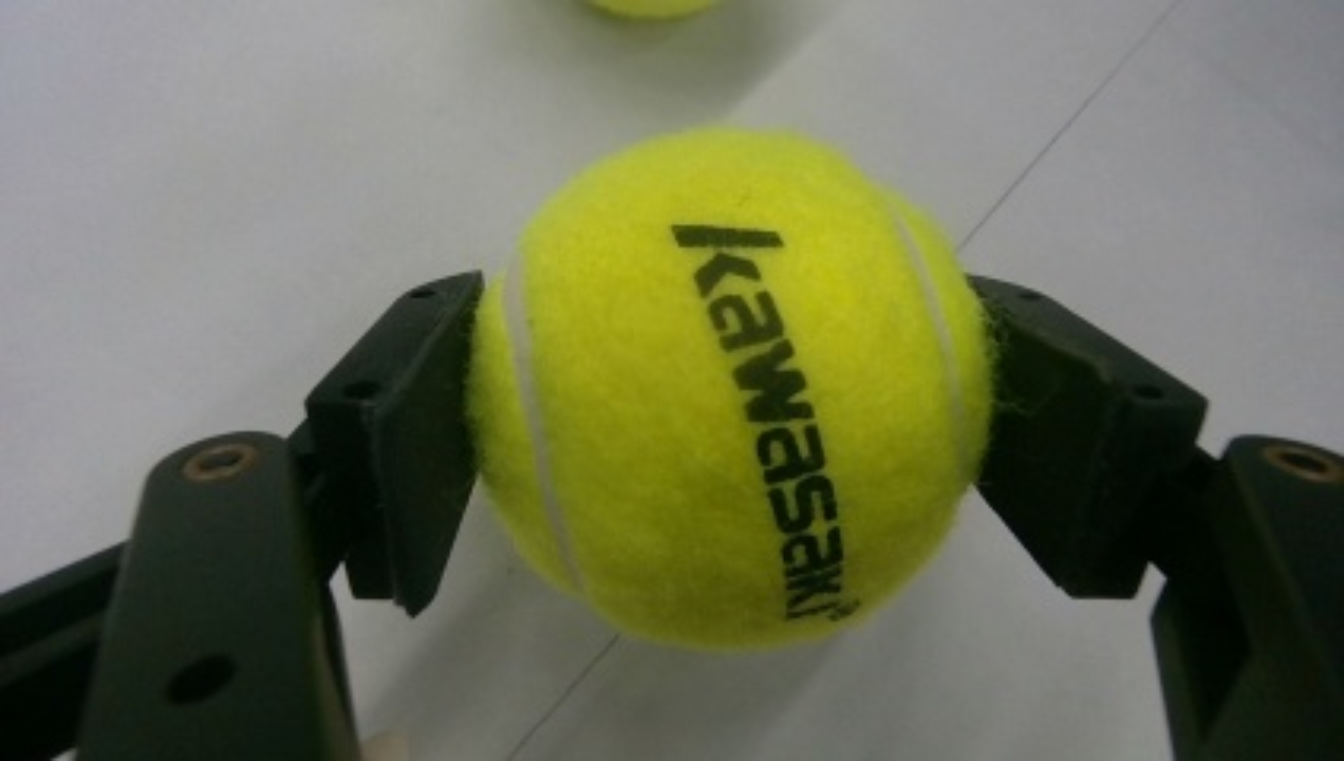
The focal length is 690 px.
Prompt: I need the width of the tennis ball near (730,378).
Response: approximately 6 centimeters

